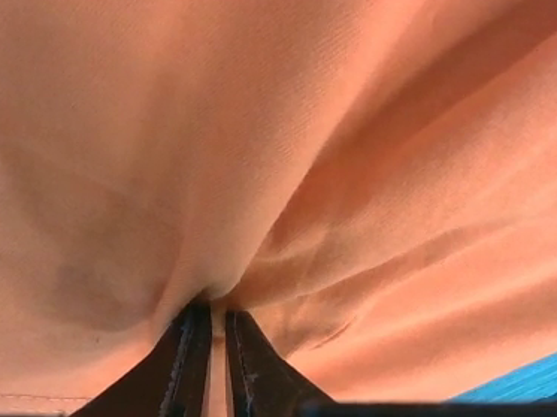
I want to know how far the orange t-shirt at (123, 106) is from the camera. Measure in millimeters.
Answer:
98
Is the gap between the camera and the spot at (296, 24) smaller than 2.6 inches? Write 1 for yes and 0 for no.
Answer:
0
